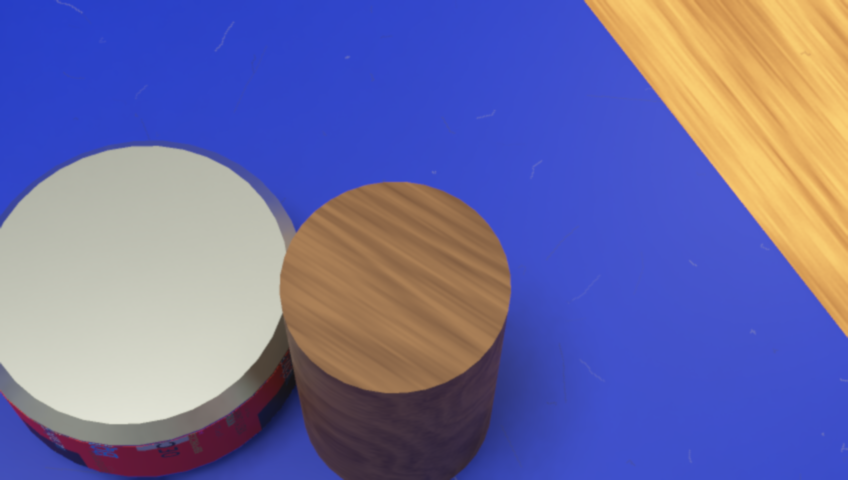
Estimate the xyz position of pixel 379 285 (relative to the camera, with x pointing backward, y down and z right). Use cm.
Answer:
(-31.4, 1.0, -1.0)

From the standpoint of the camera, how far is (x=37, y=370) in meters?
0.350

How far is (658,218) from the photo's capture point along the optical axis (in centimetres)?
41.0

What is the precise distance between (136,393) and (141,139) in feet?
0.323

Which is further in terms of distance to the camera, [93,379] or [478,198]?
[478,198]

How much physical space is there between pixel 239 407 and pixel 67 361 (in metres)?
0.044

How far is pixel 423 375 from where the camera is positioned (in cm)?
30.5

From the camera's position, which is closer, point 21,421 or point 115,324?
point 115,324

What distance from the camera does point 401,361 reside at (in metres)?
0.306

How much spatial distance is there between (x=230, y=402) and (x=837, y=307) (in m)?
0.170

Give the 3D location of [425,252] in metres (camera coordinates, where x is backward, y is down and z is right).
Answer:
(-0.318, 0.003, 0.000)

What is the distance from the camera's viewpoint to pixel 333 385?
0.310 m

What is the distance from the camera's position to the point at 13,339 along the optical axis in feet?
1.161

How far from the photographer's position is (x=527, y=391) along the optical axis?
15.21 inches

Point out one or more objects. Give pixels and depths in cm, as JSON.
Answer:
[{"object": "can", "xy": [144, 308], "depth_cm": 35.8}]

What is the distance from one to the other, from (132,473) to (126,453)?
0.017 m

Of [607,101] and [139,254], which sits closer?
[139,254]

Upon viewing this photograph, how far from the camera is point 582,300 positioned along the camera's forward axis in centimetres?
39.8
